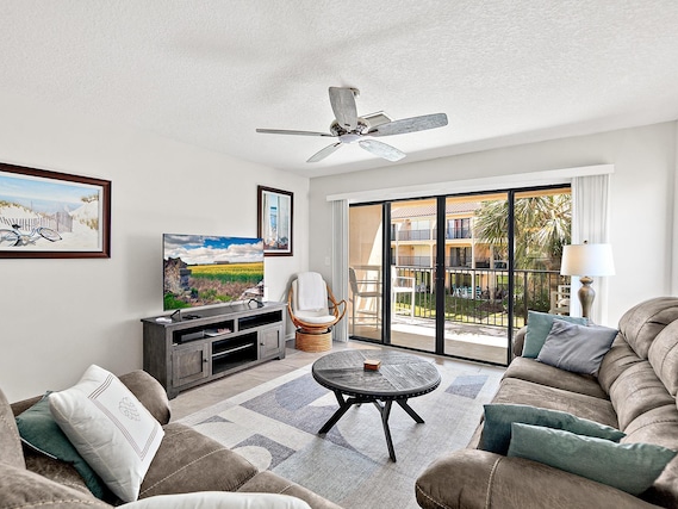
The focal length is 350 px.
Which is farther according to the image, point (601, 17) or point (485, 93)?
point (485, 93)

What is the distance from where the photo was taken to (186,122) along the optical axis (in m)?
3.14

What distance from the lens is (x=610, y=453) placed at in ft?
3.53

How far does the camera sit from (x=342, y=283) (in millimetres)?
5182

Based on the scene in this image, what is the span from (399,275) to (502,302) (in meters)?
1.34

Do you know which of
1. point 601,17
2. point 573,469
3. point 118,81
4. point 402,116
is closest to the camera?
point 573,469

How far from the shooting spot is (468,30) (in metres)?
1.88

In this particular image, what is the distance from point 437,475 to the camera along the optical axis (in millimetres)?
1178

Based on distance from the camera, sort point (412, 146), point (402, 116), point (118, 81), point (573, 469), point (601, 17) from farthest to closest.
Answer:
1. point (412, 146)
2. point (402, 116)
3. point (118, 81)
4. point (601, 17)
5. point (573, 469)

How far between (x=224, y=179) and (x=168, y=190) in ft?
2.42

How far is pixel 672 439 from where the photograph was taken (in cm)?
129

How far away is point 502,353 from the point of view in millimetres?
4234

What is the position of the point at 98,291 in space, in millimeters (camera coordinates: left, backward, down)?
(2169, -3104, 333)

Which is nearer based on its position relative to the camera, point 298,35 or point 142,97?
point 298,35

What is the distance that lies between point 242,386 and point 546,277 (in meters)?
3.43

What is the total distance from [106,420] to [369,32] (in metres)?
2.15

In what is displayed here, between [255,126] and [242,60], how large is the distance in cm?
114

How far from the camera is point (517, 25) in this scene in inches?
72.4

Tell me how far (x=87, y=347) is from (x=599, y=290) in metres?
4.77

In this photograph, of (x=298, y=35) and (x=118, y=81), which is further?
(x=118, y=81)

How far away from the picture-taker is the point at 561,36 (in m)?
1.93

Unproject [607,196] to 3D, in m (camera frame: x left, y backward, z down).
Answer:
(-2.53, -3.38, -0.55)

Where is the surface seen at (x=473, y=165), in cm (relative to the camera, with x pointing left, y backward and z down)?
(-156, -413, -104)
